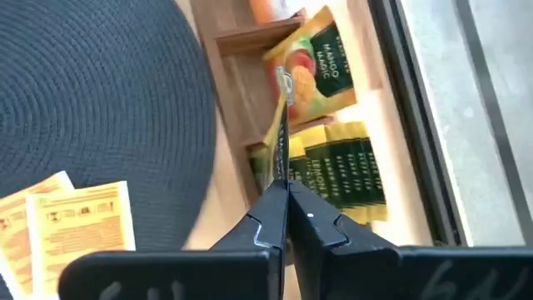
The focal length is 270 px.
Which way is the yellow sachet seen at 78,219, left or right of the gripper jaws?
Going by the photo, left.
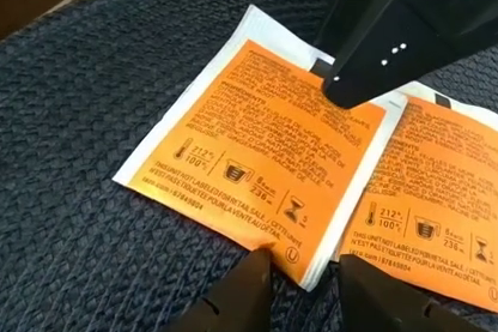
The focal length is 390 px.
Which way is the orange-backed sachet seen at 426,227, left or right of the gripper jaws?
Going by the photo, right.
